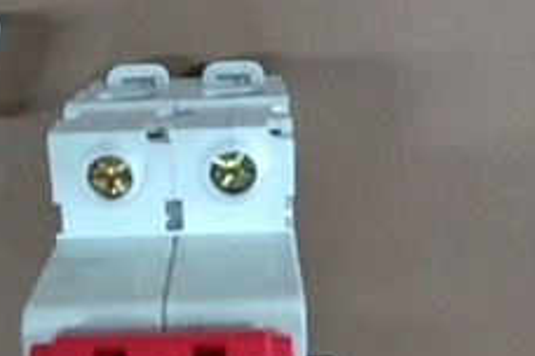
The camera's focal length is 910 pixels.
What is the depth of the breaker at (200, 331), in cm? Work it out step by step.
Real span: about 3.5 cm
Endpoints: (22, 340), (303, 326)
Span in the image = sqrt((303 - 22)^2 + (340 - 326)^2) = 281 px
Depth = focal length * real span / span in the image = 910 * 3.5 / 281 = 11.3 cm
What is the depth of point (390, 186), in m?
0.177
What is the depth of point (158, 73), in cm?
16.4
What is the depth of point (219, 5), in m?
0.169
